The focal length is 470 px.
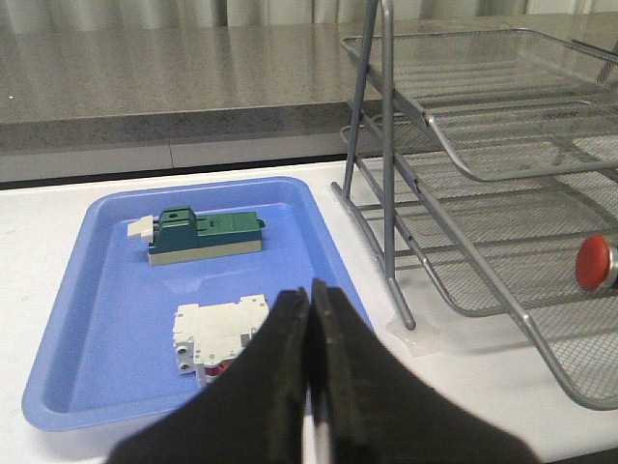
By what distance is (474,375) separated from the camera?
15.42 inches

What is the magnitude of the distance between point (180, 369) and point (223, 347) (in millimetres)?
48

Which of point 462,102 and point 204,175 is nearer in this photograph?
point 462,102

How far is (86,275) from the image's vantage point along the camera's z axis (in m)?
0.47

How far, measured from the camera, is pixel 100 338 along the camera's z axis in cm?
42.2

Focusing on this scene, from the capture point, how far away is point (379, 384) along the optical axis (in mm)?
73

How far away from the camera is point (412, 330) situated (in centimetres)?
42.9

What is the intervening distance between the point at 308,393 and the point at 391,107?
344mm

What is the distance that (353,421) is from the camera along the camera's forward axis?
6.3cm

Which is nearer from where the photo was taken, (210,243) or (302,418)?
(302,418)

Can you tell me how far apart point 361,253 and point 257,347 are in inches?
17.90

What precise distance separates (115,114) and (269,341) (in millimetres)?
630

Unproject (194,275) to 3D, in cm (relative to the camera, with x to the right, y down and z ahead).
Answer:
(-12.1, 6.9, 49.9)

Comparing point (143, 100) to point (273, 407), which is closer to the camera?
point (273, 407)

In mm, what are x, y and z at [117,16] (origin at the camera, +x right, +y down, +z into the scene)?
(-446, -448, 1107)

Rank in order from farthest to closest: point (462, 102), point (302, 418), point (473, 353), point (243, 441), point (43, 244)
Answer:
point (43, 244) > point (462, 102) > point (473, 353) > point (302, 418) > point (243, 441)

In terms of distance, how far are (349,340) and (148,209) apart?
547 millimetres

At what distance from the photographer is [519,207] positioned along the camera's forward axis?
0.56 m

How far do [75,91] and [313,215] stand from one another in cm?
44.6

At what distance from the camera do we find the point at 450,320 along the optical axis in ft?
1.46

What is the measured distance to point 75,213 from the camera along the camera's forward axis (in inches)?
24.08

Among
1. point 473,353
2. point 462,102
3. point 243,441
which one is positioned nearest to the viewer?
point 243,441

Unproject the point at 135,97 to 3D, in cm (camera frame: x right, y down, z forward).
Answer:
(-25.8, -16.8, 70.7)
